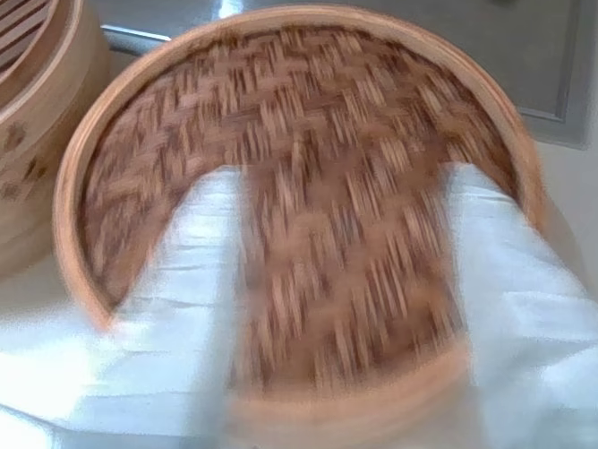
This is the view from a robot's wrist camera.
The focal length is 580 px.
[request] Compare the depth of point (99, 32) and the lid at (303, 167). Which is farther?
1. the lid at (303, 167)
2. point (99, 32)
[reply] 2
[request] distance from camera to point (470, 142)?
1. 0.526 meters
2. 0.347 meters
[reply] 2
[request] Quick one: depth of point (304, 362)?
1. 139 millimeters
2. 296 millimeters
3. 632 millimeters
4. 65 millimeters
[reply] 2
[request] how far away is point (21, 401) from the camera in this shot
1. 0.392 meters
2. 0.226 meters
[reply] 1
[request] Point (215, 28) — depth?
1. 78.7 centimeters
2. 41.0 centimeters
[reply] 2
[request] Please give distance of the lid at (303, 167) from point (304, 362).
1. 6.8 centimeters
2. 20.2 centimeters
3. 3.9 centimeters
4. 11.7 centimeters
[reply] 4
